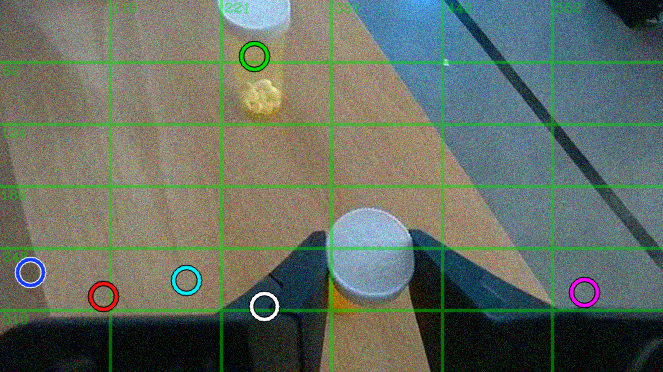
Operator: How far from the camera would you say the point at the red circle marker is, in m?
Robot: 0.135 m
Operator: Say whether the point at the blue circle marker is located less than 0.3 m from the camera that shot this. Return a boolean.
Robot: True
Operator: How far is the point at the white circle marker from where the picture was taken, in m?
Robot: 0.061 m
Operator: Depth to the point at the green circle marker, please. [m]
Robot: 0.142 m
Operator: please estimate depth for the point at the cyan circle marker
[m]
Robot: 0.143 m
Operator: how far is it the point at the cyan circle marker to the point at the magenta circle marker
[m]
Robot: 1.518 m
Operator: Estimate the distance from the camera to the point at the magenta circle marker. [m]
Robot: 1.224 m
